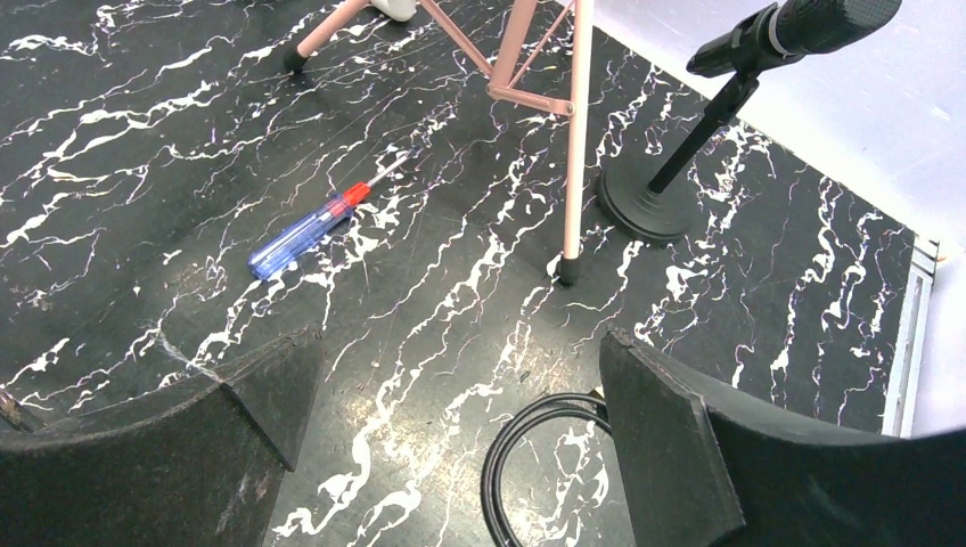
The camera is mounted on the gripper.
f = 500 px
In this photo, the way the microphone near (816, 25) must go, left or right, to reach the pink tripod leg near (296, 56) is left.
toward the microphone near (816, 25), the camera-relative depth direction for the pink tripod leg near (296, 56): closer
